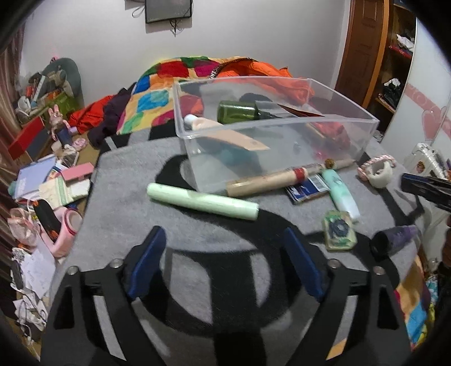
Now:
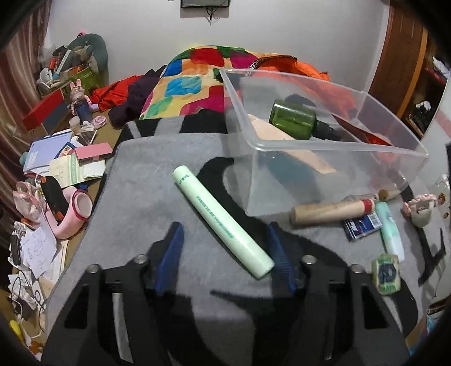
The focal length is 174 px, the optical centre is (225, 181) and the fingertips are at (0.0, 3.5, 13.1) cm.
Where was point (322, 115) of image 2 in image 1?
[272, 106]
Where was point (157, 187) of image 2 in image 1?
[131, 182]
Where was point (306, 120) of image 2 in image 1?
[249, 113]
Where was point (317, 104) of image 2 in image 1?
[273, 98]
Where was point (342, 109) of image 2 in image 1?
[299, 99]
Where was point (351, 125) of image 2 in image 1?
[297, 110]
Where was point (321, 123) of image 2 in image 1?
[262, 113]
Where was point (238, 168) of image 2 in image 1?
[190, 160]
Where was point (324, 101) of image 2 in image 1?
[282, 95]
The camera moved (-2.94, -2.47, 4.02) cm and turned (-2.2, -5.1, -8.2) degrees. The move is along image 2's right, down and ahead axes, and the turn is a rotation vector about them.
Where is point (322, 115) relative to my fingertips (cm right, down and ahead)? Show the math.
In image 1: (272, 106)
Lens distortion: too large to triangulate
Depth: about 23.1 cm
Right of the camera: about 15.4 cm
Down from the camera: about -10.7 cm
From the fingertips = (right, down, depth) - fingertips = (15.4, -10.7, 23.1) - (0.0, 3.5, 13.1) = (15.4, -14.2, 10.0) cm
Would closing now pinch that exact spot? no
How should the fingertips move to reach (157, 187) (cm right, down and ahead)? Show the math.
In image 1: (131, 182)
Lens distortion: large, but it mostly cancels out here
Without the rotation = (131, 182) rotated by (2.2, 5.1, 8.2) degrees = (151, 164)
Shift in y = 164 - 187 = -23 px
Pixels from centre = 164 - 181 = -17 px
Depth = (focal length * move down - pixels from centre * move ahead) / shift = (174 * (-2.47) - (-17) * 4.02) / (-23) = (-429.78 - (-68.34)) / (-23) = -361.44 / (-23) = 15.7 cm
Right of the camera: about -6.5 cm
Down from the camera: about 0.5 cm
From the fingertips = (right, down, depth) - fingertips = (-6.5, 0.5, 15.7) - (0.0, 3.5, 13.1) = (-6.5, -3.0, 2.6) cm
Would closing now pinch that exact spot? no
